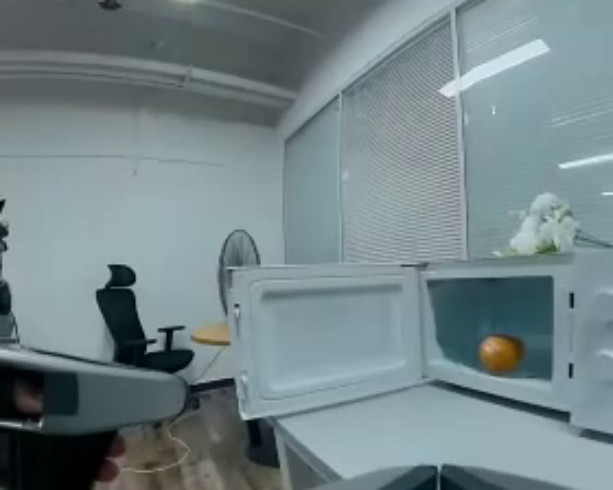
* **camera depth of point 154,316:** 9.5 ft.
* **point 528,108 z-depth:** 3.5 ft.
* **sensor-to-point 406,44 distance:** 5.9 ft.
